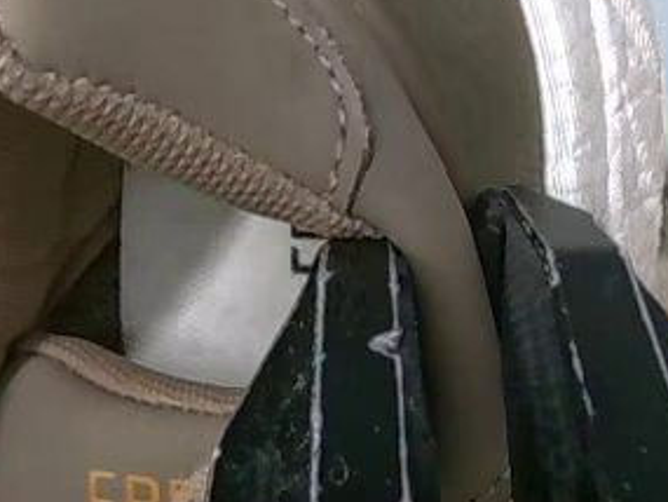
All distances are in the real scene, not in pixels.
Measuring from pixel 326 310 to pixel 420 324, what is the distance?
1.3cm

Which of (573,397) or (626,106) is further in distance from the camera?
(626,106)

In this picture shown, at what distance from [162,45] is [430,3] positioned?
0.125 feet

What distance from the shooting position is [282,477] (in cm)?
6.6

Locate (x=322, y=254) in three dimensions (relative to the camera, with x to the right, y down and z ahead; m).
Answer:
(-0.001, 0.000, 0.082)

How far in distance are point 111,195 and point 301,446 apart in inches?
2.58

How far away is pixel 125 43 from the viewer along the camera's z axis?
3.12 inches

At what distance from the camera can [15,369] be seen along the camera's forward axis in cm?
12.2

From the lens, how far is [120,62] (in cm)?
7.9

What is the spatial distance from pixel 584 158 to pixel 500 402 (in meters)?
0.039

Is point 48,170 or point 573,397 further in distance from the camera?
point 48,170

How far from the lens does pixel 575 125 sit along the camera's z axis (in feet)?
0.375

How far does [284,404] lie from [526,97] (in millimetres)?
58

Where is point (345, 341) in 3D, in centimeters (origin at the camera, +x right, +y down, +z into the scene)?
(0.1, 0.7, 7.1)

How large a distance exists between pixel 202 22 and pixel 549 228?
3.7 cm

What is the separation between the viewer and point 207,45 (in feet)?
0.273

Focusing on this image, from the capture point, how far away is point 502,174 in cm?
10.6

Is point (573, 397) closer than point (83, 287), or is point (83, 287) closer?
point (573, 397)

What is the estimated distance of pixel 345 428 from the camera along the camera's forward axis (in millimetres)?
66

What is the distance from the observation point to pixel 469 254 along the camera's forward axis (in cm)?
8.7

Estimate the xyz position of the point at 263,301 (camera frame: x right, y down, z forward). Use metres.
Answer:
(-0.009, 0.006, 0.115)
